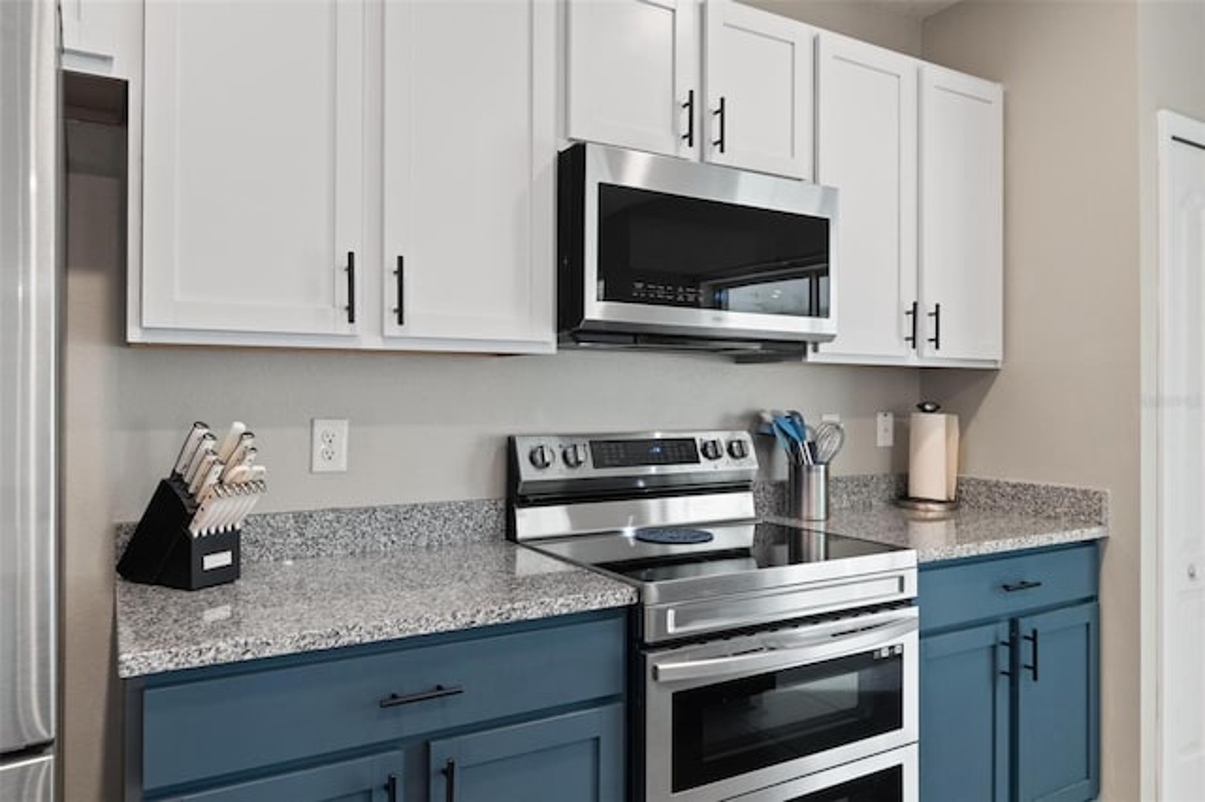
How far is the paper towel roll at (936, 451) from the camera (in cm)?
269.3
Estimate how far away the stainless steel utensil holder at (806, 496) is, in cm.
245.3
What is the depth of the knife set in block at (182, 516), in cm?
157.1
